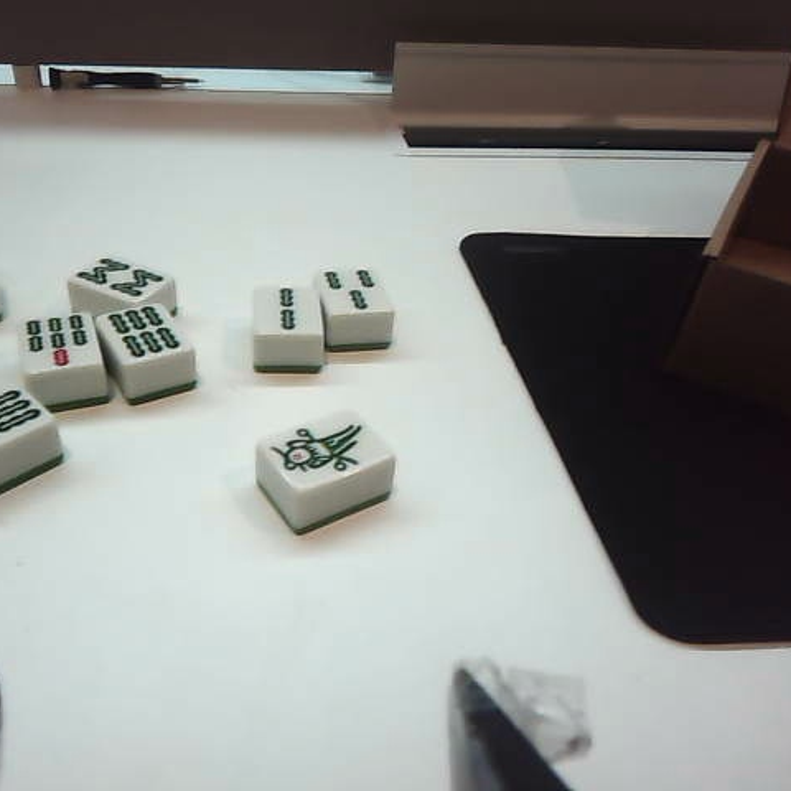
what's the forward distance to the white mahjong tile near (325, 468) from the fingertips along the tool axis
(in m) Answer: approximately 0.157 metres
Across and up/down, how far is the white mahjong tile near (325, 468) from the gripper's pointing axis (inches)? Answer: right by 0.7 inches; down by 2.9 inches
